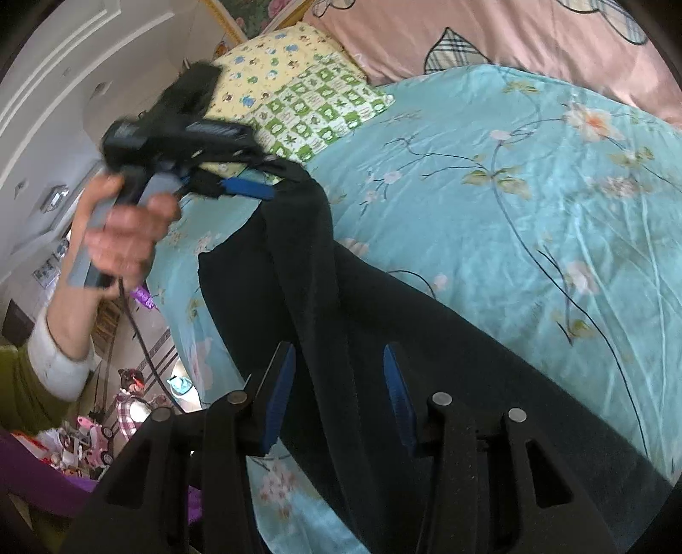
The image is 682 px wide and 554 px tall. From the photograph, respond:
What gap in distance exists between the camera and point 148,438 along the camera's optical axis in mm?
50

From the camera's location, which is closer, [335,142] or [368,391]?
[368,391]

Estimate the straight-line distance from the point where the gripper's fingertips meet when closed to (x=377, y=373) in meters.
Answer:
0.049

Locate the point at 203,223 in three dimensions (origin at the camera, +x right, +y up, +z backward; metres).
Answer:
(-0.316, 0.132, -0.545)

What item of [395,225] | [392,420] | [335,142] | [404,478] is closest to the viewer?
[404,478]

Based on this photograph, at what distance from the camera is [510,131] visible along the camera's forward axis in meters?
0.265

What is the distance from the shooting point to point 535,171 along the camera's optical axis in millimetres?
210

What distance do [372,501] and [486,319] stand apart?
0.461 ft

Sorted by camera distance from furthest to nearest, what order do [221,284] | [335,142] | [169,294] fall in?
1. [335,142]
2. [169,294]
3. [221,284]

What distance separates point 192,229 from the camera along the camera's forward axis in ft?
1.769

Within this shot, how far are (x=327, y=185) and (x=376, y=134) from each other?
16.0 centimetres

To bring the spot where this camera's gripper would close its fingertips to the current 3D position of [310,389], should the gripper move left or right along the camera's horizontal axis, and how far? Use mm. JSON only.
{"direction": "left", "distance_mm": 22}

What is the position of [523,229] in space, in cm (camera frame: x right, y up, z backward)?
(16.0, 4.3, -18.4)

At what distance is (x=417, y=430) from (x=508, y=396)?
88mm

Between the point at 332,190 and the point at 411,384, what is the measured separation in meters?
0.345

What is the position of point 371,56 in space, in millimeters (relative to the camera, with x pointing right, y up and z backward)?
(82, 560, -475)

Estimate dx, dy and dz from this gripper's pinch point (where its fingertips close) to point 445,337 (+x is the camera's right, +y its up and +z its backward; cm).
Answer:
(6.7, 0.0, -2.6)

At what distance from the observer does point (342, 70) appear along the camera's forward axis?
0.488 m

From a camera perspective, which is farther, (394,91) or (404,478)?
(394,91)

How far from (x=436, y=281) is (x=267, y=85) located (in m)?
0.640

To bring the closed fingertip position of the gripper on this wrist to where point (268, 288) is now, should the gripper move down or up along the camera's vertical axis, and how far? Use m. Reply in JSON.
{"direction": "up", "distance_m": 0.027}

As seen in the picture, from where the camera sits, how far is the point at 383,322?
7.22 inches

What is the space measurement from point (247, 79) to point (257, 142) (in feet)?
1.845

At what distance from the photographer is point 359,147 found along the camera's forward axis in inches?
17.20

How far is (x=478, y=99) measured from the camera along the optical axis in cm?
33.1

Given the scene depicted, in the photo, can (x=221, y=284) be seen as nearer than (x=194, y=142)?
No

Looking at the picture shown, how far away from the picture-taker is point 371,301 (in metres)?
0.196
